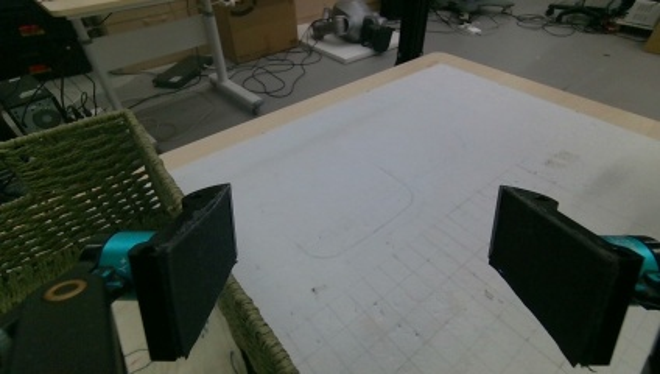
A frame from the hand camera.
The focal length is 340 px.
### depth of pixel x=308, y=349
25.0 cm

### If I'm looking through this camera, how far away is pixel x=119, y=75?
218.9 cm

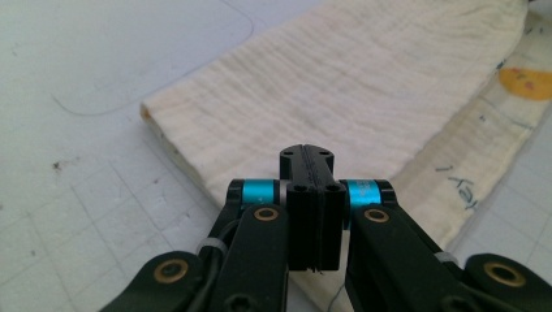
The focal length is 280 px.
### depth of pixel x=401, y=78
18.7 cm

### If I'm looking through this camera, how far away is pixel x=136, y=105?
16.7 cm

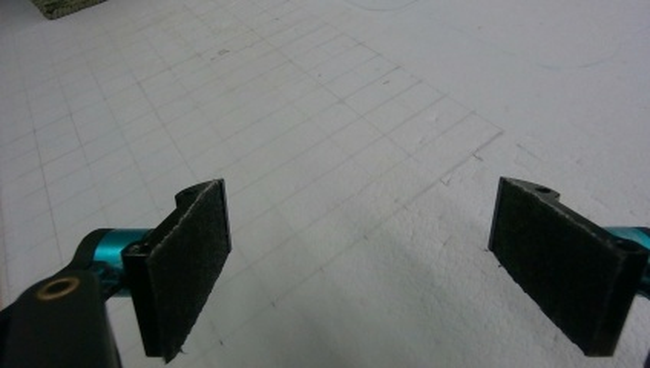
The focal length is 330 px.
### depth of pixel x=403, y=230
14.6 cm

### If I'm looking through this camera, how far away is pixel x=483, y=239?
13.9 cm

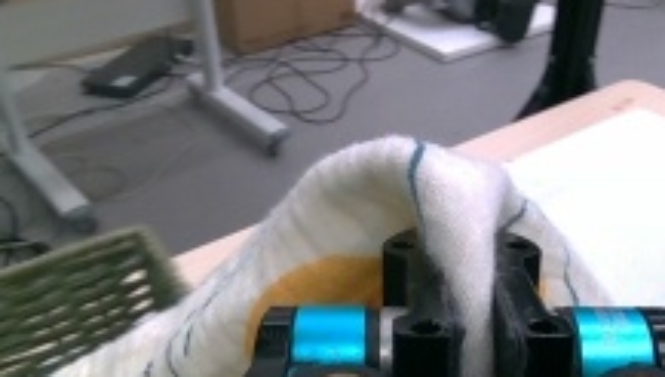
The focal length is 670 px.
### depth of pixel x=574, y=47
150.8 cm

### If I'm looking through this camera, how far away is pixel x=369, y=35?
264.0 cm

